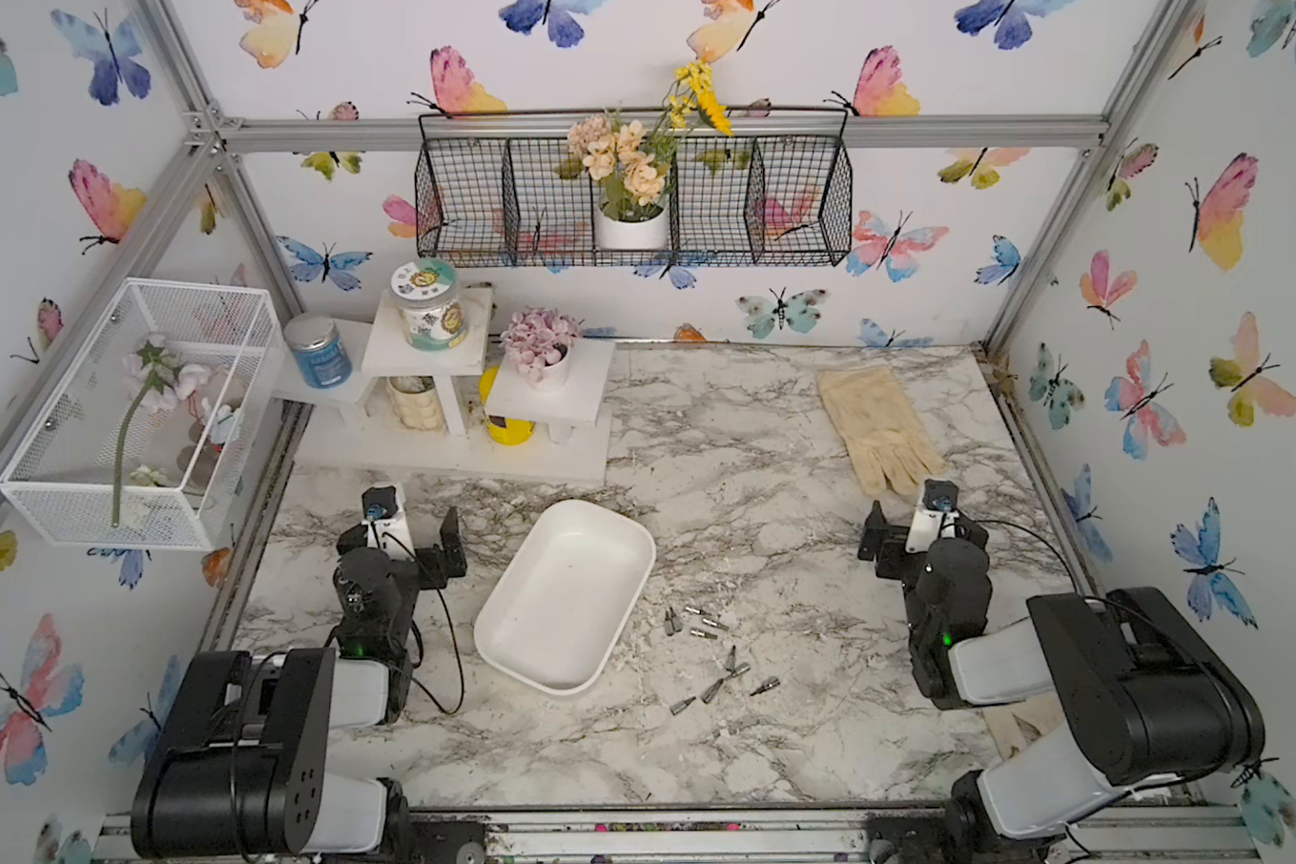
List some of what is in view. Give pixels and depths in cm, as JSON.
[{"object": "artificial flower stem", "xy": [161, 383], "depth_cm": 76.0}, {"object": "green lidded jar", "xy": [432, 317], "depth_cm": 86.5}, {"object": "white stepped display shelf", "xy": [462, 408], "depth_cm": 104.8}, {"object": "aluminium base rail", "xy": [627, 861], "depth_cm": 76.3}, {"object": "beige work glove", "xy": [884, 444], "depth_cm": 109.3}, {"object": "yellow round object", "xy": [511, 433], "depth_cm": 105.9}]
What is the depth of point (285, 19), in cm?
86.3
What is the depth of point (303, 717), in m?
0.47
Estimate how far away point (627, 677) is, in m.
0.88
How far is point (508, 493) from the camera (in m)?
1.05
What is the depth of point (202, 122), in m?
0.92
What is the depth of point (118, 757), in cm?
80.5
